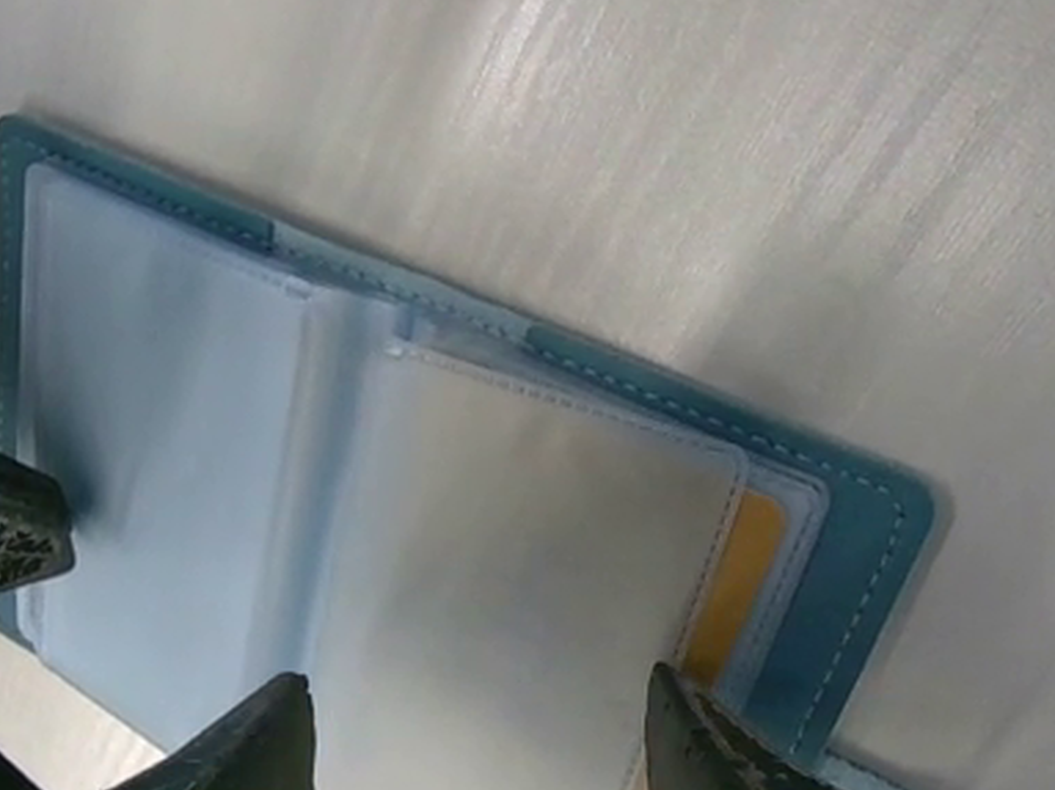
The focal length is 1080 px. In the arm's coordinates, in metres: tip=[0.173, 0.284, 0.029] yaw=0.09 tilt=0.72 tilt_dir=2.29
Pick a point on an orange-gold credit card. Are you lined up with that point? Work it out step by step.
Orange-gold credit card: at (758, 532)
Going straight down, the gripper lands at: (529, 657)
Offset right in the picture ≈ 0.032 m
Offset up in the picture ≈ 0.024 m
Picture right, in the arm's axes = (cos(yaw), sin(yaw)) = (cos(0.09), sin(0.09)) = (0.996, 0.090)
Picture up, in the arm's axes = (-sin(yaw), cos(yaw)) = (-0.090, 0.996)
Move = offset right × picture right + offset up × picture up = 0.032 × (0.996, 0.090) + 0.024 × (-0.090, 0.996) = (0.030, 0.027) m
Goal = tip + move = (0.173, 0.284) + (0.030, 0.027) = (0.203, 0.311) m
Distance to move = √(0.030² + 0.027²) = 0.040 m
Lined up (within 0.02 m)? 0.040 ≥ 0.02, so no
